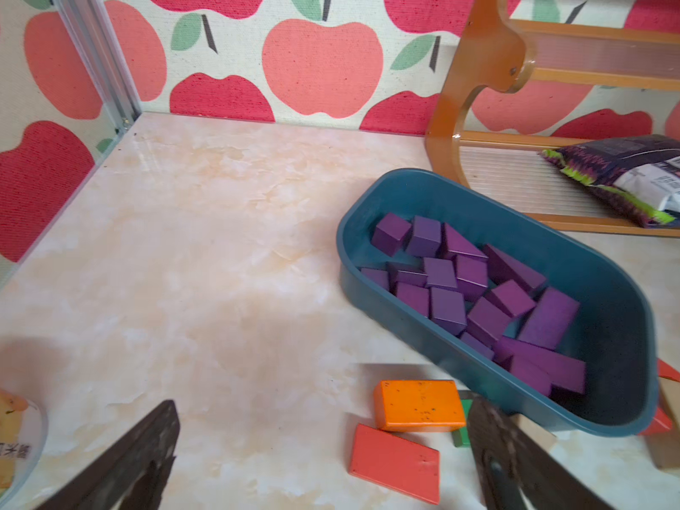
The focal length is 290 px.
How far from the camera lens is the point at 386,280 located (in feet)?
0.953

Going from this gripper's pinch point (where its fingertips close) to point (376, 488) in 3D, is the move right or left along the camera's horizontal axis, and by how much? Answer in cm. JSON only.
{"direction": "right", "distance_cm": 3.2}

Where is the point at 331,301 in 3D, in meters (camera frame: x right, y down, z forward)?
(-0.009, 0.043, 0.286)

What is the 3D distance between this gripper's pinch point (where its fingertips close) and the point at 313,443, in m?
0.147

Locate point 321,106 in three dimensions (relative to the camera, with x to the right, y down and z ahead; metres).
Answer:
(-0.032, -0.239, 0.483)

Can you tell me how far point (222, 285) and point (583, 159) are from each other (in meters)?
0.505

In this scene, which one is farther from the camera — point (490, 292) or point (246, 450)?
point (490, 292)

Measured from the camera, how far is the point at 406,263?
0.324 m

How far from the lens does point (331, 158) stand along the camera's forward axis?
42.2cm

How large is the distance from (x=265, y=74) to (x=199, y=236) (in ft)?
0.941

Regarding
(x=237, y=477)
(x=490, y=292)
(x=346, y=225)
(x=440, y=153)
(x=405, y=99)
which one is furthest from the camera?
(x=405, y=99)

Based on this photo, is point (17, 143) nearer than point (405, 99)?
Yes

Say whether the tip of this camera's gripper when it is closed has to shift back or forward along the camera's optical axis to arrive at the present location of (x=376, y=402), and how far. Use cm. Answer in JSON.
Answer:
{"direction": "forward", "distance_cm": 13.4}

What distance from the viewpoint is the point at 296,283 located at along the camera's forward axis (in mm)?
292

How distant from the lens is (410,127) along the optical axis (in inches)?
20.27

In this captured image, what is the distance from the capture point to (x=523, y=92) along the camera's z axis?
1.581 feet

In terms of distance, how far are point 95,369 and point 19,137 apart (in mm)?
287

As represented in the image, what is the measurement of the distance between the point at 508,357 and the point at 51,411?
1.183 ft

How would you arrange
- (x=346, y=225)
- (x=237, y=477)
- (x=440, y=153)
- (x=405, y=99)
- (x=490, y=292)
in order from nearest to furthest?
1. (x=237, y=477)
2. (x=346, y=225)
3. (x=490, y=292)
4. (x=440, y=153)
5. (x=405, y=99)

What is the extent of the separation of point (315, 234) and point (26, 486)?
29.0 centimetres

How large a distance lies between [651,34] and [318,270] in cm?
48.4

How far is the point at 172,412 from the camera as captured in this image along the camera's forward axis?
9.0 centimetres

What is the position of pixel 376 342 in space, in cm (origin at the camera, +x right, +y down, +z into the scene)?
(3.3, 7.5, 26.8)

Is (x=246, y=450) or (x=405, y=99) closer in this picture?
(x=246, y=450)

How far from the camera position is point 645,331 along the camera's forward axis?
0.748ft

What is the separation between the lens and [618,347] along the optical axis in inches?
9.47

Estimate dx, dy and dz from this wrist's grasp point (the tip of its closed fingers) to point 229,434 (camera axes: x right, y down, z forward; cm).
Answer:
(-7.6, 7.7, 11.5)
